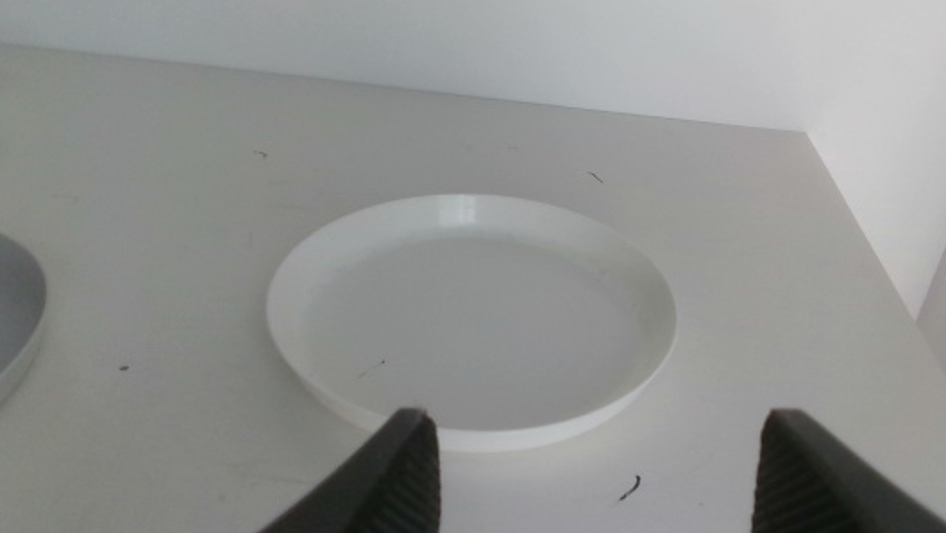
required lateral move for the grey bowl at column 18, row 292: Left.
gripper approach distance the grey bowl at column 18, row 292: 235 millimeters.
